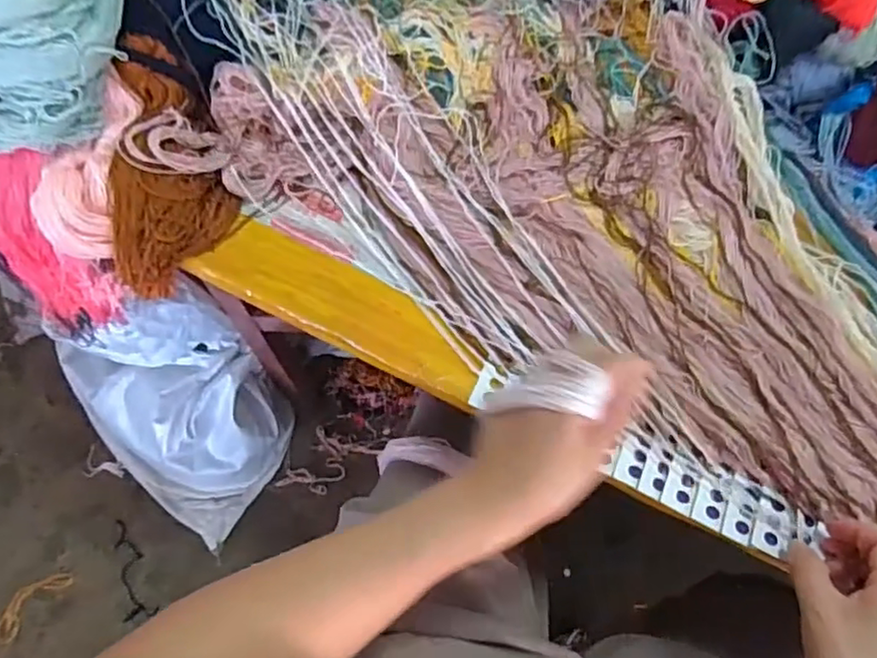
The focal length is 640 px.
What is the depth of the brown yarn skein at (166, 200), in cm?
52.7
